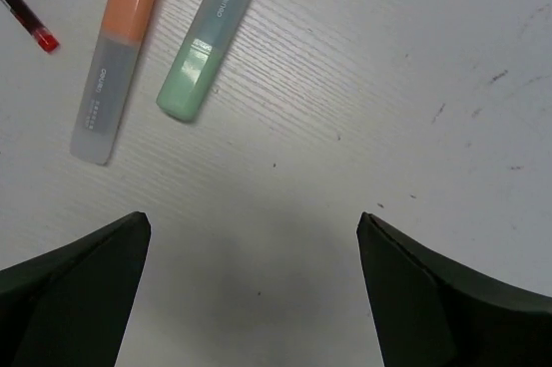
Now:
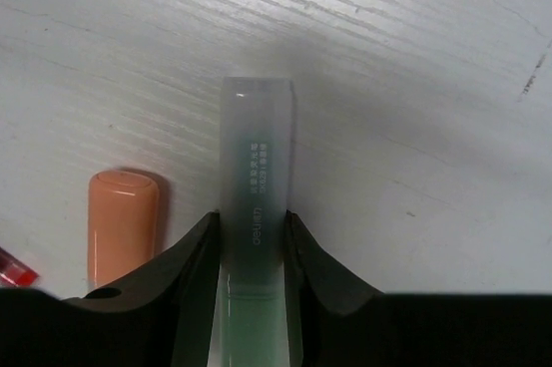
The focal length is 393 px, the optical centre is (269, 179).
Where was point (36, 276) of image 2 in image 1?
[57, 44]
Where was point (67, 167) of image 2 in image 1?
out of view
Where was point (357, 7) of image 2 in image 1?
out of view
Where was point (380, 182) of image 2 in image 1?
[293, 9]
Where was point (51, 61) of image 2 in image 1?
out of view
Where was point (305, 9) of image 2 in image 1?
out of view
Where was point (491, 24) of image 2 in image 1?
out of view
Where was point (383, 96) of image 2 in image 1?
out of view
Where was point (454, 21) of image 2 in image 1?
out of view
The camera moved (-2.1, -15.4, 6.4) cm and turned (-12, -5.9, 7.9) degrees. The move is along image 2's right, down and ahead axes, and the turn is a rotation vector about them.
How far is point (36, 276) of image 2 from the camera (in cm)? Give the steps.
In image 1: (57, 44)
Lens distortion: small
Without the rotation = (57, 44) rotated by (12, 5.9, -7.9) degrees = (68, -16)
Parallax in y = -16 - 276 = -292 px
Pixels from centre = -16 - 179 = -195 px
Depth = (focal length · move down - pixels from centre · move ahead) / parallax = (393 · (-15.4) - (-195) · 6.4) / (-292) = (-6052.2 - (-1248)) / (-292) = -4804.2 / (-292) = 16.5 cm
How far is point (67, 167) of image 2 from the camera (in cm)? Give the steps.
In image 1: out of view, so can't triangulate
Depth by eye ≈ 14.6 cm
